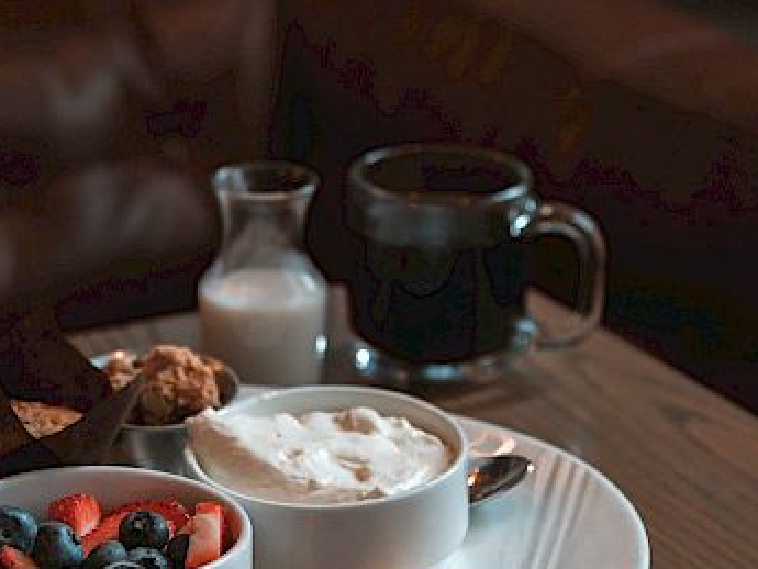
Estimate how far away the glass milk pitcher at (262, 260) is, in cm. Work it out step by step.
Edge pixels: (262, 160), (262, 385)
Physical span ~ 9.6 cm
Span in pixels = 385 - 160 = 225 px
Focal length ~ 2730 px
Distance from the camera = focal length * physical span / span in pixels = 2730 * 9.6 / 225 = 116.5 cm
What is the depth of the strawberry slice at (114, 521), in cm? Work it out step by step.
Edge pixels: (80, 537), (187, 520)
Physical span ~ 3.7 cm
Span in pixels = sqrt((187 - 80)**2 + (537 - 520)**2) = 108 px
Distance from the camera = focal length * physical span / span in pixels = 2730 * 3.7 / 108 = 93.5 cm
